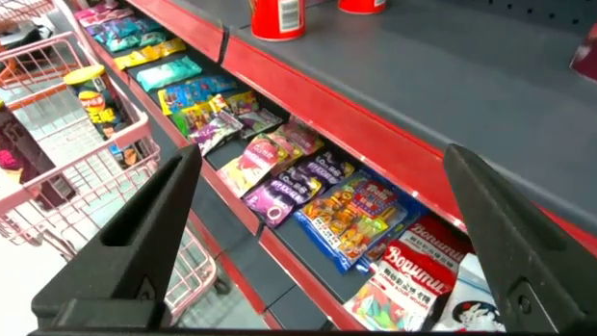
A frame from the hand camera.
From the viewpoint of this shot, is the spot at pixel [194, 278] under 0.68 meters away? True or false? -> false
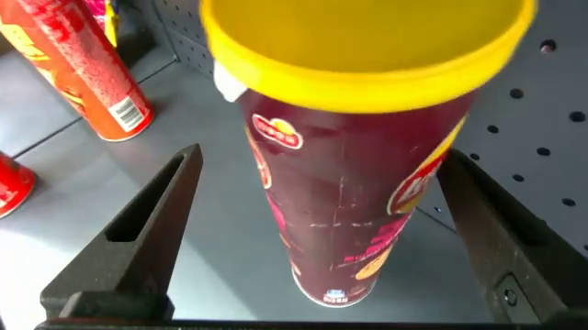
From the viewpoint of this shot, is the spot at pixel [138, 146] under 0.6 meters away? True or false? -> true
